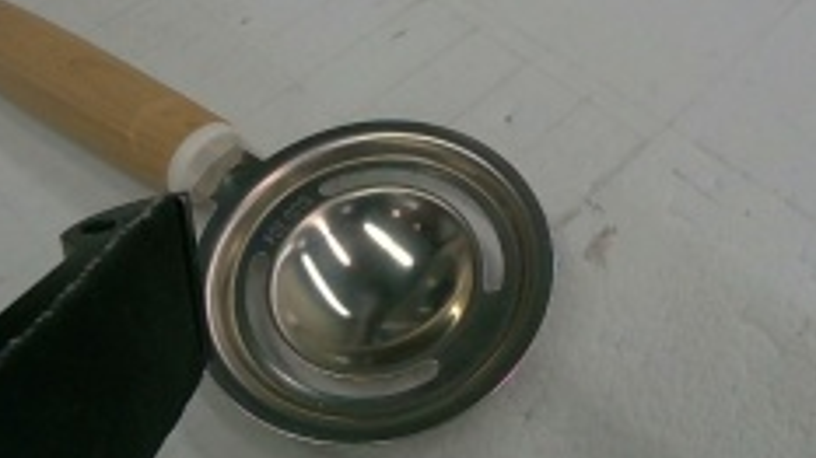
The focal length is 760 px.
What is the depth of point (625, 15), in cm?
20.6
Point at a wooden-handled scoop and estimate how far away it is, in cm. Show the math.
Pixel: (152, 131)
Endpoints: (39, 114), (82, 42)
Apparent size = sqrt((82 - 39)^2 + (114 - 42)^2) = 84 px
Actual size ≈ 2.0 cm
Depth = focal length * actual size / apparent size = 760 * 2.0 / 84 = 18.1 cm
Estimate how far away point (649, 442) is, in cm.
13.8
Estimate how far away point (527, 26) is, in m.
0.205
